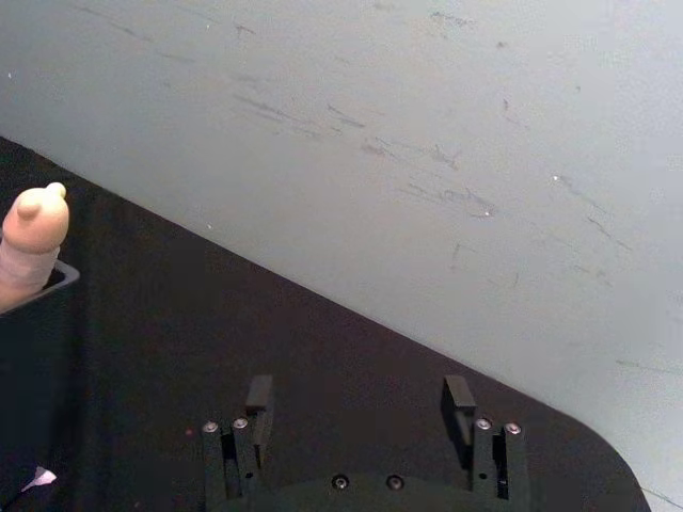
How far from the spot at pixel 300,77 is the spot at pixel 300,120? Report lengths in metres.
Around 0.038 m, point to point.

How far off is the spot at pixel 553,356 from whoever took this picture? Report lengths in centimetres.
Roughly 41.7 cm from the viewpoint.

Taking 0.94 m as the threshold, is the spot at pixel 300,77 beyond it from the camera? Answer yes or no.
no

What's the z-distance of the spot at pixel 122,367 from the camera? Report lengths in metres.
Depth: 0.290 m.

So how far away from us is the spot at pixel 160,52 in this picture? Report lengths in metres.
Around 0.420 m.

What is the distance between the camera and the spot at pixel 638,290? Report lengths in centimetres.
The camera is 37.3 cm from the spot at pixel 638,290.

